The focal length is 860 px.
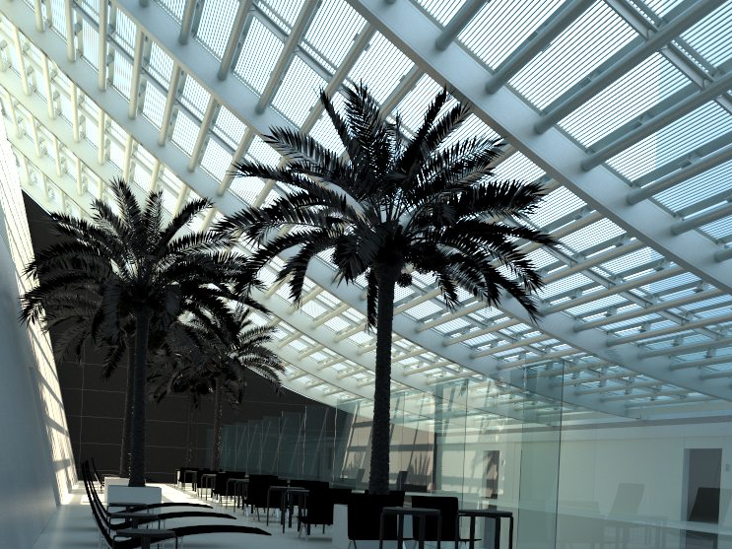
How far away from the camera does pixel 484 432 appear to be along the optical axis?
1206cm

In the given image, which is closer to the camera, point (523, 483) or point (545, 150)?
point (523, 483)

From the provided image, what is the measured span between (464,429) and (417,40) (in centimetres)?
570

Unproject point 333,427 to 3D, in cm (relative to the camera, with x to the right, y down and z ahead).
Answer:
(-78, 353, 2002)

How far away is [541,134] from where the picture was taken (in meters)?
14.0

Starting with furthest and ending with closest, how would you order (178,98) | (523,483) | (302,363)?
(302,363) → (178,98) → (523,483)

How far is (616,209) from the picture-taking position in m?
14.2

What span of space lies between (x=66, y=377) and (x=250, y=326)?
10.0 meters

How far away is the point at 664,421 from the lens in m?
8.15

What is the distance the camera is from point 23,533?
1033cm

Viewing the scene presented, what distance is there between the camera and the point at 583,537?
9.16 meters

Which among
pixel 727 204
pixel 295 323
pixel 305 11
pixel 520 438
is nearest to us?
pixel 520 438

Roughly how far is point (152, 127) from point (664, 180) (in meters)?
15.4

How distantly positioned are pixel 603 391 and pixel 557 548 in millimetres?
2003

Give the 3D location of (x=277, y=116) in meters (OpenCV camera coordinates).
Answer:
(-1.82, -3.17, 19.28)

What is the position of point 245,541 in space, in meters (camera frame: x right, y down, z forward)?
(-1.90, 4.08, 12.94)

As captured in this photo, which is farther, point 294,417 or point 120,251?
point 294,417

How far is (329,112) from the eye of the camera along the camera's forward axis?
504 inches

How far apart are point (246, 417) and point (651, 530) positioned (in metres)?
35.8

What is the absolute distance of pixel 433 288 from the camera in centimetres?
2302

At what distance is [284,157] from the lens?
19373 millimetres

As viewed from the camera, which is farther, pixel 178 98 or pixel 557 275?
pixel 178 98

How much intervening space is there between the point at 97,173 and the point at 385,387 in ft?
65.4
